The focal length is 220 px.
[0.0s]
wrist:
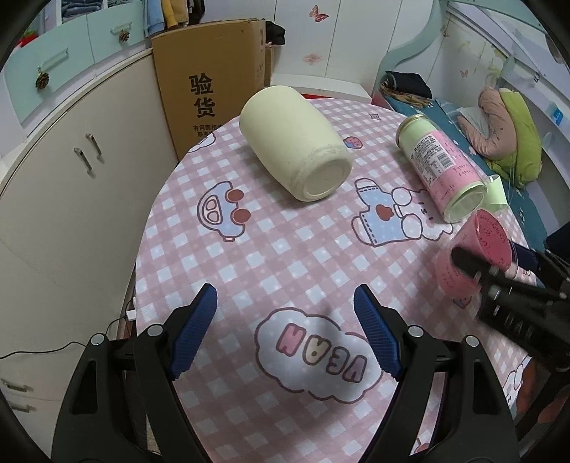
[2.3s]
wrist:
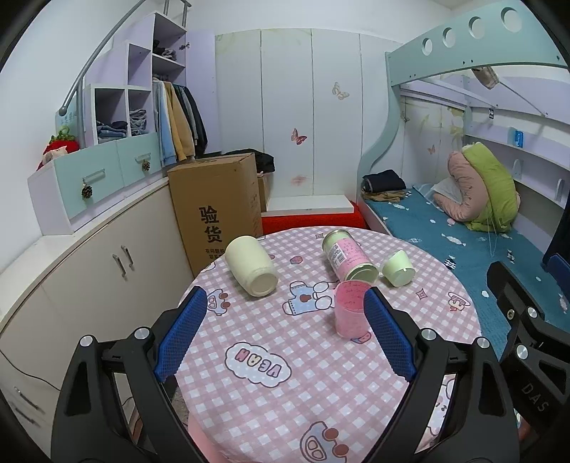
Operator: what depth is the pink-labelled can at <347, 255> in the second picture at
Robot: The range from the camera to the pink-labelled can at <347, 255> in the second picture is 37.2 cm.
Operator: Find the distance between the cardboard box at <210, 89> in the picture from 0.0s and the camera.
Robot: The depth of the cardboard box at <210, 89> in the picture from 0.0s is 75.6 cm.
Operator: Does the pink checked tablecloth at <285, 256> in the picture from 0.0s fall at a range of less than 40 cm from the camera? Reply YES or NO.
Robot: YES
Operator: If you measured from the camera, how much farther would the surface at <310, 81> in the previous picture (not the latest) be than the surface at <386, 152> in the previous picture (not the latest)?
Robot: With the surface at <386, 152> in the previous picture (not the latest) set to zero depth, the surface at <310, 81> in the previous picture (not the latest) sits at 93.0 cm.
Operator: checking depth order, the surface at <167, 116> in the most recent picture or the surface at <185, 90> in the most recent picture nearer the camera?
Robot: Between the surface at <185, 90> in the most recent picture and the surface at <167, 116> in the most recent picture, the nearer to the camera turns out to be the surface at <167, 116> in the most recent picture.
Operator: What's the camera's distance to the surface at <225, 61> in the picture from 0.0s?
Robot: In camera coordinates, the surface at <225, 61> in the picture from 0.0s has a depth of 64.7 cm.
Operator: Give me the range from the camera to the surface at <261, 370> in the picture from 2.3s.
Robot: Relative to the camera, the surface at <261, 370> in the picture from 2.3s sits at a depth of 24.8 cm.
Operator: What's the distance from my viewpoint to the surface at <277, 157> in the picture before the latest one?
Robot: Along the camera's viewing axis, the surface at <277, 157> in the picture before the latest one is 17.1 cm out.
